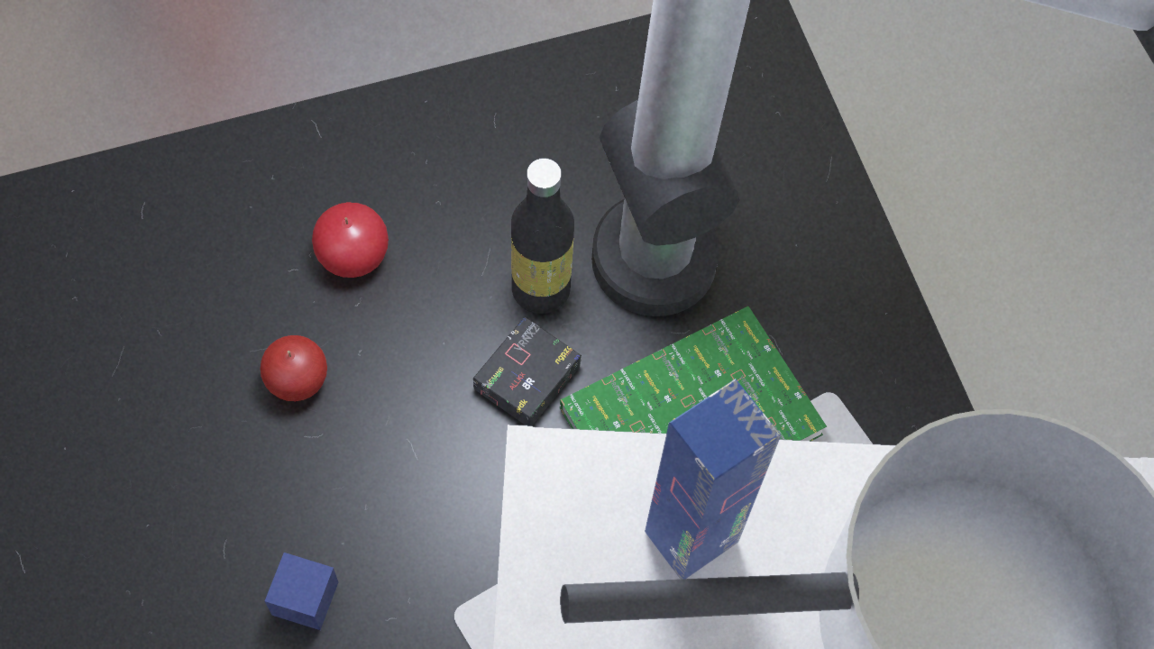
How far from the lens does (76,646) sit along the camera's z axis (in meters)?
1.51

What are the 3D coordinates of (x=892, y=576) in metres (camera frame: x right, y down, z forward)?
(0.204, 0.163, 1.069)

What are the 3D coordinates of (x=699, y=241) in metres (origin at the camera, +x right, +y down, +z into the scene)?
(0.124, -0.084, 1.673)

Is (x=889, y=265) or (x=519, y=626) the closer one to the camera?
(x=519, y=626)

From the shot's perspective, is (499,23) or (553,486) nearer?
(553,486)

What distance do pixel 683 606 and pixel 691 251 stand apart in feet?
2.48

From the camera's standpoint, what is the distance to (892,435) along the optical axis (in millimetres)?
1628

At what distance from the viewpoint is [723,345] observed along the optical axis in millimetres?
1636

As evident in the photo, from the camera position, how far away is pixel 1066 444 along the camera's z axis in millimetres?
1013

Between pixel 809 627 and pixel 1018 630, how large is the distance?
13.4 cm

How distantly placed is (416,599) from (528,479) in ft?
1.61

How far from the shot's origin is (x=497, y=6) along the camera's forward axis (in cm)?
274.3

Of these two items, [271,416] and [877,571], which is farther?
[271,416]

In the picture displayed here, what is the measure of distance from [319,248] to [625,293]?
12.07 inches

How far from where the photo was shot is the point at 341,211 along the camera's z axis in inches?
64.48

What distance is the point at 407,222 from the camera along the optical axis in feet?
5.62

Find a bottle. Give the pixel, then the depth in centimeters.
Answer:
(542,242), 154.0 centimeters

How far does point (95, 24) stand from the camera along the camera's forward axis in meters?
2.70
